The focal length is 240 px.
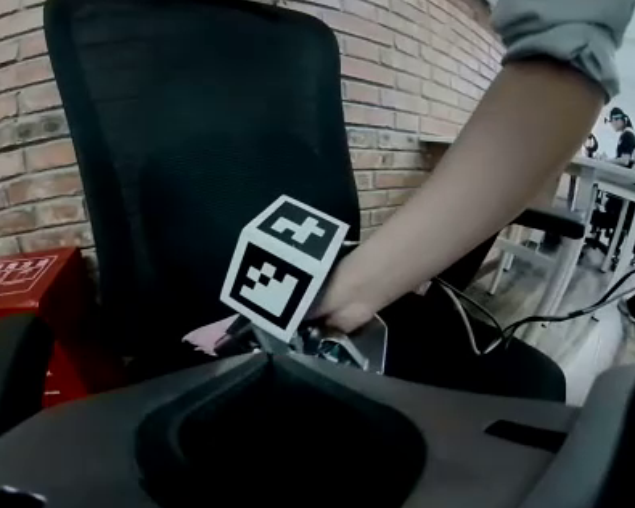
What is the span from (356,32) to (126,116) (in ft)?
2.042

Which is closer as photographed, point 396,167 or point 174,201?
point 174,201

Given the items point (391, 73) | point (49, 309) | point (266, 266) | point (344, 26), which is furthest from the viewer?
point (391, 73)

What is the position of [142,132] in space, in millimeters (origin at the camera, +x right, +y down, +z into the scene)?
(-220, -158, 238)

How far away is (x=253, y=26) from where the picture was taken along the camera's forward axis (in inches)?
12.75

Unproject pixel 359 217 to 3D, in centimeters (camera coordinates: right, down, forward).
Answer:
(8.6, -7.3, 49.8)

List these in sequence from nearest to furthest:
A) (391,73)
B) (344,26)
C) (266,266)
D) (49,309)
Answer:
(266,266) < (49,309) < (344,26) < (391,73)

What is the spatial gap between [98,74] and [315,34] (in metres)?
0.425

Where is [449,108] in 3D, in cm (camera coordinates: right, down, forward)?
(51.9, -53.1, 80.5)

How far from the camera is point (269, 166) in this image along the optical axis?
0.366m

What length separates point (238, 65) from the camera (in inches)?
12.47

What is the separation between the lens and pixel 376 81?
0.603 meters

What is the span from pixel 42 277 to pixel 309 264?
0.462 meters

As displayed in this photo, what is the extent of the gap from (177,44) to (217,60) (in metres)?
0.068

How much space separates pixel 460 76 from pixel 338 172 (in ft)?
2.720

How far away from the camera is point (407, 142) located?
74.5 cm

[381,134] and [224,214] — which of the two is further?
[381,134]

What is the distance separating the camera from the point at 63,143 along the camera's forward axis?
0.281 meters

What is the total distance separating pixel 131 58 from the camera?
0.685ft

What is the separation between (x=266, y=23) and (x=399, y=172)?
1.913 ft

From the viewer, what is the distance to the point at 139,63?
21.8 centimetres

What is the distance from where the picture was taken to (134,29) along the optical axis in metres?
0.200

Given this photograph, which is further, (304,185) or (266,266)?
(304,185)
